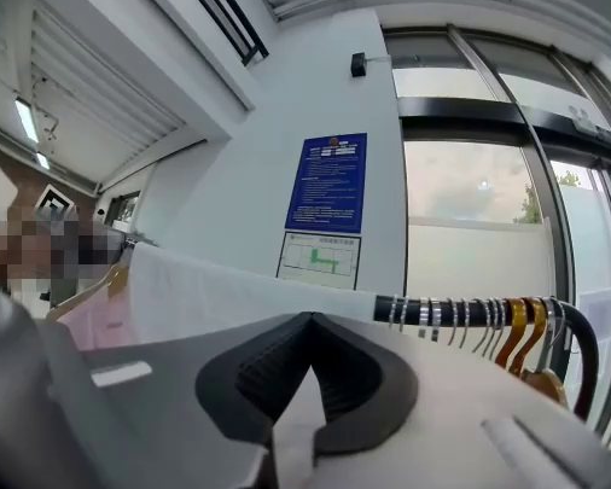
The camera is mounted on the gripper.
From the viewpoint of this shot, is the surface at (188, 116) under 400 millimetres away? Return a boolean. false
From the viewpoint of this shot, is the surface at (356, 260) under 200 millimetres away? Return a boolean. false
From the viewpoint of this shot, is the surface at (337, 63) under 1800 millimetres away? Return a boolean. true
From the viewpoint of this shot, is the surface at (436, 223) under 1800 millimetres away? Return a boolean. true
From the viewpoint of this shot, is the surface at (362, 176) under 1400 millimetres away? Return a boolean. true
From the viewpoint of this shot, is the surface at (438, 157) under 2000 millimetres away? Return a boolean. true
